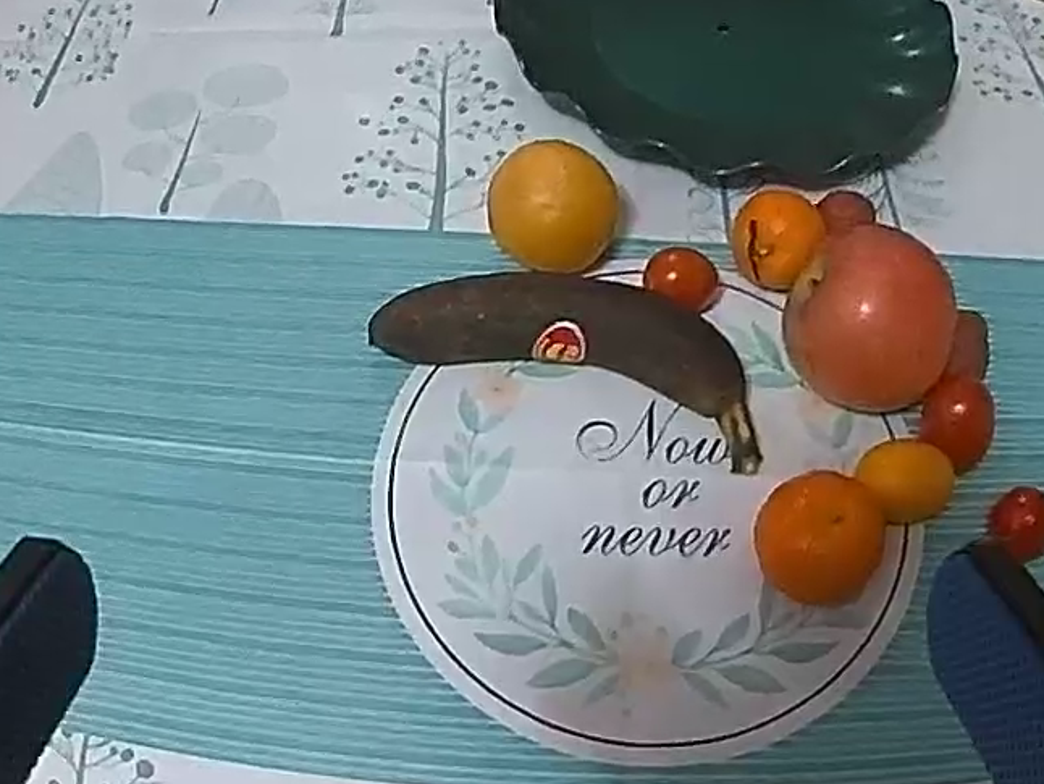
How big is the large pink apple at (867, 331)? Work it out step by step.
Real size ≈ 6.8 cm
Edges: (840, 406), (904, 231)
Apparent size = √((904 - 840)² + (406 - 231)²) = 186 px
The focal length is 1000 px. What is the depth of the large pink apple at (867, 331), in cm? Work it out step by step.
Distance from the camera = focal length × real size / apparent size = 1000 × 6.8 / 186 = 36.6 cm
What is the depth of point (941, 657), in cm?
10.5
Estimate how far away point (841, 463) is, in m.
0.358
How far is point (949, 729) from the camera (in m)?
0.292
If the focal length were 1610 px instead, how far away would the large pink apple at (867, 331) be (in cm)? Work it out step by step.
Distance from the camera = focal length × real size / apparent size = 1610 × 6.8 / 186 = 58.9 cm
